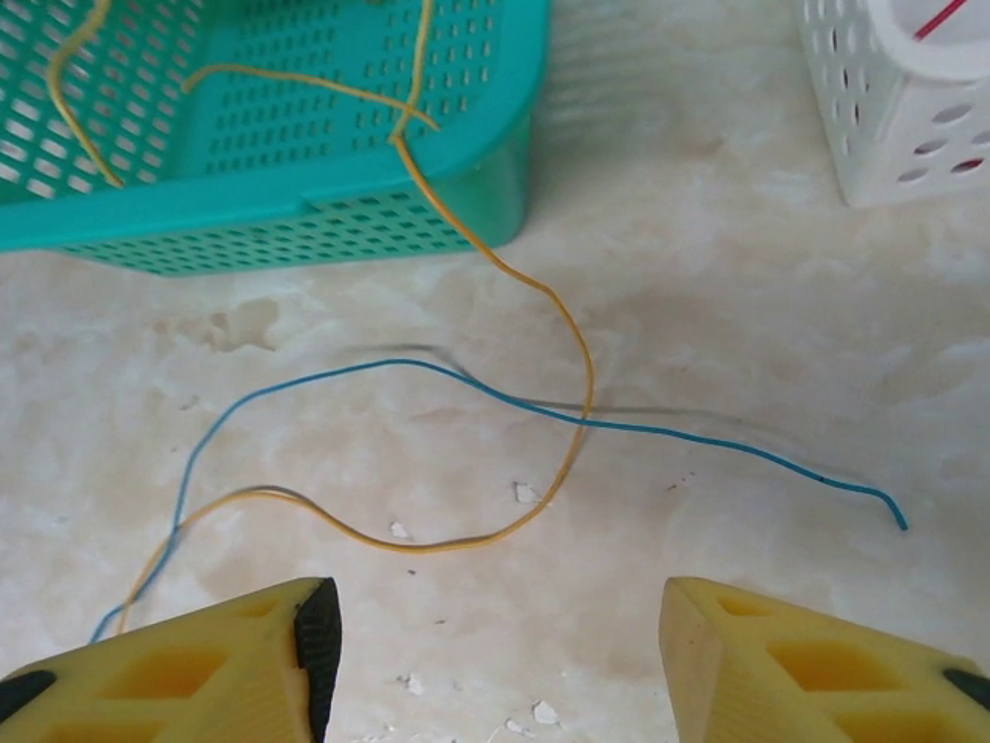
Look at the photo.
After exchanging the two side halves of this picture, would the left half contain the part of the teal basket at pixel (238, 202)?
no

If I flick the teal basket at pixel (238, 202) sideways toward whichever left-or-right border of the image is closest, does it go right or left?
left

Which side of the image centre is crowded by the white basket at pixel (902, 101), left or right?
right

